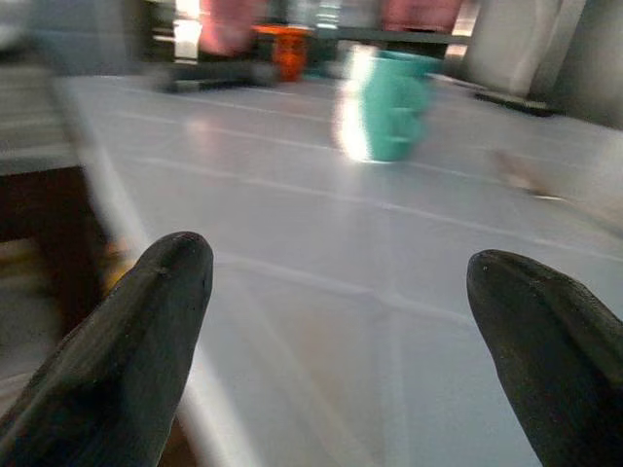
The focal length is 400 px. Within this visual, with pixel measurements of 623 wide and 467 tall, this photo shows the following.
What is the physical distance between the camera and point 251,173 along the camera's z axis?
0.33 meters

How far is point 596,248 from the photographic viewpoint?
27.2 centimetres

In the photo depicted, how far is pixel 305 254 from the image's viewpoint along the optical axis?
0.23 metres

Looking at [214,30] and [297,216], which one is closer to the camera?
[297,216]

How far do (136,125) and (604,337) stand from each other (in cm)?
44.1

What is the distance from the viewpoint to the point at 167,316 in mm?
70

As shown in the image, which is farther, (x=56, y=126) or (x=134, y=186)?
(x=56, y=126)

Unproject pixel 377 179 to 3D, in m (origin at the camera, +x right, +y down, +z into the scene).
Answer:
(0.055, -0.048, 0.341)

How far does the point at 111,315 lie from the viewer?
64 millimetres

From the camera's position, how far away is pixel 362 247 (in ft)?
0.80

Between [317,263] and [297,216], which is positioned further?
[297,216]

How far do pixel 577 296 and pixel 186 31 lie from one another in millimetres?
700

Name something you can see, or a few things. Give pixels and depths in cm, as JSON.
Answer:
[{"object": "teal cup", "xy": [394, 106], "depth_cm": 33.5}]

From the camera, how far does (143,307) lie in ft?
0.21

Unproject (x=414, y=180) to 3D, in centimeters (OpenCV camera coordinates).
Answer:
(8.8, -4.8, 34.6)

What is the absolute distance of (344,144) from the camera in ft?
1.23

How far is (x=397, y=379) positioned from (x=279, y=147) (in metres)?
0.28
